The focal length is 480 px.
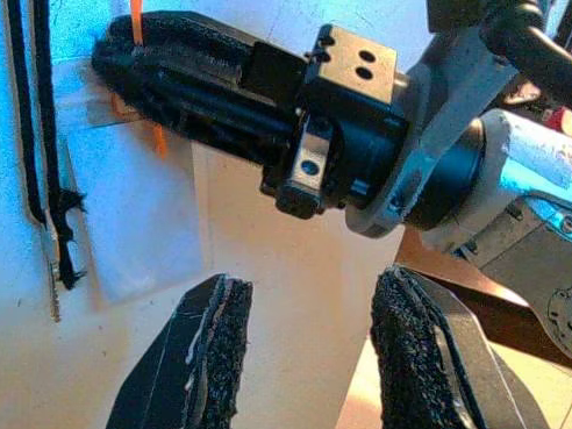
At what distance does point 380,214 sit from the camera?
15.2 centimetres

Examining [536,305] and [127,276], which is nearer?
[536,305]

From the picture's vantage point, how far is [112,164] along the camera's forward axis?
0.18 metres

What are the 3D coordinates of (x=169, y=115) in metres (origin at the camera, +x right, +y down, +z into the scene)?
(-0.040, -0.034, 0.162)

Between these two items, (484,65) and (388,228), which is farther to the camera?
(388,228)

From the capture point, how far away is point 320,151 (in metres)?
0.14

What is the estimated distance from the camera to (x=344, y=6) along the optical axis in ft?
0.82

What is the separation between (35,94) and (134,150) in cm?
4.5

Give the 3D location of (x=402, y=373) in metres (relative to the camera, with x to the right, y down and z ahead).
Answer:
(0.020, 0.027, 0.081)

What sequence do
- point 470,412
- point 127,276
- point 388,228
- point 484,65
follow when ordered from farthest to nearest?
point 127,276 → point 388,228 → point 484,65 → point 470,412

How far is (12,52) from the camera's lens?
140mm

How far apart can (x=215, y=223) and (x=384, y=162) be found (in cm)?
11.3

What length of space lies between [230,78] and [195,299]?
9.2cm

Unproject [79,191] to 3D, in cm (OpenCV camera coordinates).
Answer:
(-7.8, -0.9, 17.5)

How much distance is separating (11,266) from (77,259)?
0.03m

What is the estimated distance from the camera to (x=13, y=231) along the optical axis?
0.535 ft

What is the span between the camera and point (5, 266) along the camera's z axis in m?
0.17

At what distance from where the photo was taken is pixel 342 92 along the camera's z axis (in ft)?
0.46

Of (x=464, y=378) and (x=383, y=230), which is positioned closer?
(x=464, y=378)

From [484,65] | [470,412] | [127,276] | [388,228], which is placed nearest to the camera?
[470,412]

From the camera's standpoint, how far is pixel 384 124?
144mm

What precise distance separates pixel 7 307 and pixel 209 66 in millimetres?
118
